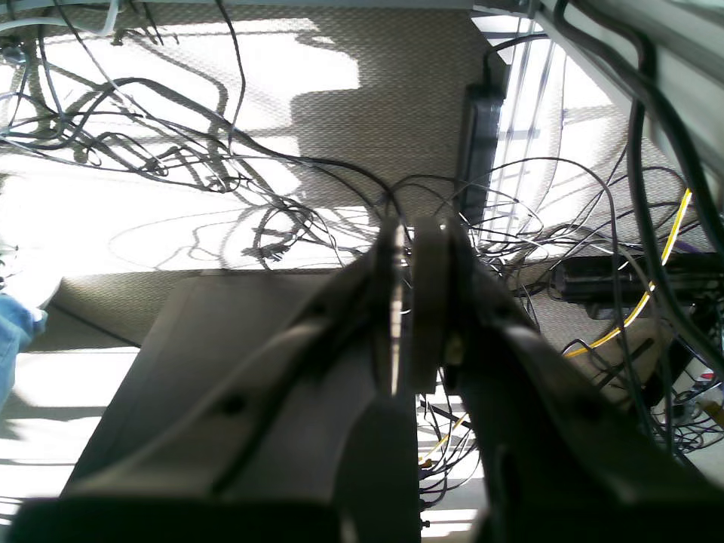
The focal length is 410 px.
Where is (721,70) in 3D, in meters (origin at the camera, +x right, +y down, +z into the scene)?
(0.162, -0.091, 0.165)

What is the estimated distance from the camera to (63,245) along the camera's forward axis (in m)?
0.85

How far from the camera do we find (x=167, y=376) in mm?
684

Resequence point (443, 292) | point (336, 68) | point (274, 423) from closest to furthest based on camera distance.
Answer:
point (274, 423) → point (443, 292) → point (336, 68)

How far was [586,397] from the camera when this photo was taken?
60mm

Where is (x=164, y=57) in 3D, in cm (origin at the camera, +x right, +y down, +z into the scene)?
(-26.4, -29.0, 59.5)

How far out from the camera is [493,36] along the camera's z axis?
506 millimetres

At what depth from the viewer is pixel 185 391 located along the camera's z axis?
65.7cm

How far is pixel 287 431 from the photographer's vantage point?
68 millimetres

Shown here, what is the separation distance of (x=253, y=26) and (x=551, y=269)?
0.64m

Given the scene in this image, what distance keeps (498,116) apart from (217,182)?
1.534ft

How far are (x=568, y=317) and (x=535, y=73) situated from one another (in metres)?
0.55

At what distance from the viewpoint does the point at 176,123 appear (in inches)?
26.07

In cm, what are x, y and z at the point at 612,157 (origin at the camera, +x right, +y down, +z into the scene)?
(41.0, -18.8, 62.6)

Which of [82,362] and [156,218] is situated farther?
[82,362]

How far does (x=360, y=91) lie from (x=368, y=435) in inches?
19.20

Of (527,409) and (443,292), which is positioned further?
(443,292)

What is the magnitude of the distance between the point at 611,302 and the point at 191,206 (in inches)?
32.71

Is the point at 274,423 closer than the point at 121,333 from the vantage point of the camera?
Yes

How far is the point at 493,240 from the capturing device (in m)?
0.73

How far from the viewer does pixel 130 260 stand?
86.7 centimetres

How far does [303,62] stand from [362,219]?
0.27 meters

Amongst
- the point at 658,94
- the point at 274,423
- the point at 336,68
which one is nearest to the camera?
the point at 274,423
